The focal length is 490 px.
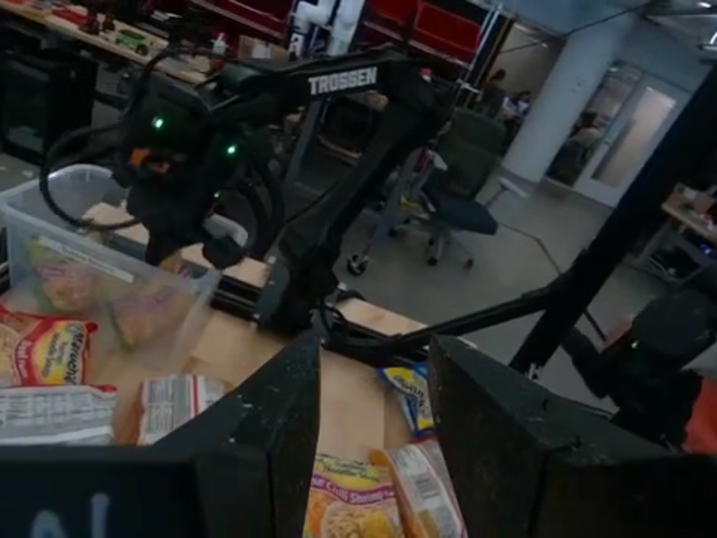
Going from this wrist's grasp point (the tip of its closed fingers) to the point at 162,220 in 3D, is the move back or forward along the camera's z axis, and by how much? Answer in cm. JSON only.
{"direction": "forward", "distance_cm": 39.0}

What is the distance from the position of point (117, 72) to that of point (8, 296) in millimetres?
2961

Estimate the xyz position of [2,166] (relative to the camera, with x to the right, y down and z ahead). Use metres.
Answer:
(-1.923, -0.552, 2.503)

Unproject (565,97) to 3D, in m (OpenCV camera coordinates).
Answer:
(2.169, -1.799, 5.187)

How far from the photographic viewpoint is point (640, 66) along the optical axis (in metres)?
5.14

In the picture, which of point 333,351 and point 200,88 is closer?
point 200,88

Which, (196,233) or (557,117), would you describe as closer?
(196,233)

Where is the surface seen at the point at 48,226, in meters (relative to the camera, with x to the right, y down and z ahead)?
(-0.325, -0.045, 0.489)

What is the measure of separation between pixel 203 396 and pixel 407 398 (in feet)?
0.96

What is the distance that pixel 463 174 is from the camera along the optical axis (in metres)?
3.54

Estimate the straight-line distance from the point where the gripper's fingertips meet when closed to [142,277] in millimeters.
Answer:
450

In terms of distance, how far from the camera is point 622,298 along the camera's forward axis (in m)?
4.54

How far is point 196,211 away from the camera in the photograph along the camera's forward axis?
51.4cm

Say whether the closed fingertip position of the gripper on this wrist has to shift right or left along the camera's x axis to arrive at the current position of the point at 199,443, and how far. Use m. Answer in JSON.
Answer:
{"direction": "left", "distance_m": 0.025}

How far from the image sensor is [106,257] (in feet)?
1.60

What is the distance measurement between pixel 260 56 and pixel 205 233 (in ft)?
8.97

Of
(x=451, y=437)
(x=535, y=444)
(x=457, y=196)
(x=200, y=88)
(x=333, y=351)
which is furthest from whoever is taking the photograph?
(x=457, y=196)

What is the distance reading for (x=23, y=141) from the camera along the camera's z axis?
2.66 metres

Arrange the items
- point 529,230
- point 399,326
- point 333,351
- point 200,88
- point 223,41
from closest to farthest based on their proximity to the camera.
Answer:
point 200,88, point 333,351, point 399,326, point 223,41, point 529,230

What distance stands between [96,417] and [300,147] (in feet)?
8.74

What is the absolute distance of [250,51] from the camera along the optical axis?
2952 mm

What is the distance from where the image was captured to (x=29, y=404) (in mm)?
442

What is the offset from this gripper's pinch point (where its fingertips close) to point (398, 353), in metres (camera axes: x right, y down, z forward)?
(0.055, 0.111, 0.646)

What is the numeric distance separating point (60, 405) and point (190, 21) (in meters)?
3.21

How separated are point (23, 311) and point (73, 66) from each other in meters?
2.67

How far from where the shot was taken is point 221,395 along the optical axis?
551mm

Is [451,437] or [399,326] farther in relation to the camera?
[399,326]
